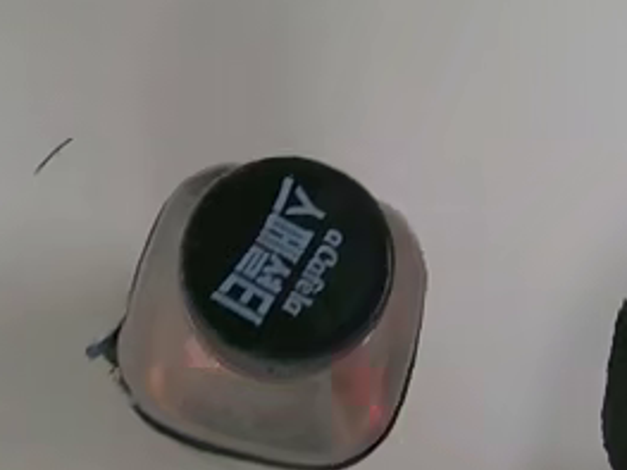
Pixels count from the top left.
1. Depth to the spot at (199, 289), please. Report lengths in mm. Leave out the unit.
160
2. How far is the spot at (206, 390) from where the picture was taken (mm)? Leave out the unit.
184
3. Under 150 millimetres from the camera, the spot at (94, 3)?
No.
4. Range to the spot at (79, 244) (mm)? Leave out the unit.
325
5. depth of the spot at (425, 161)
Report lengths in mm. Leave out the unit.
344
6. From the camera, how far is the spot at (208, 8) (mm)? Leave out the unit.
352
